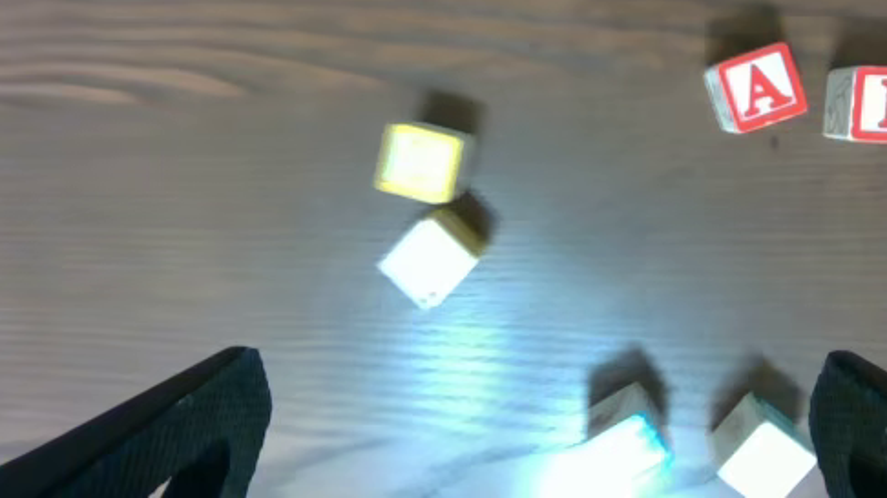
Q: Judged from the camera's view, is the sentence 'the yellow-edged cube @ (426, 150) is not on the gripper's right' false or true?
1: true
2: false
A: 1
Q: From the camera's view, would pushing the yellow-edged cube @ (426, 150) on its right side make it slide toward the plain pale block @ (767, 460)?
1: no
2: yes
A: 1
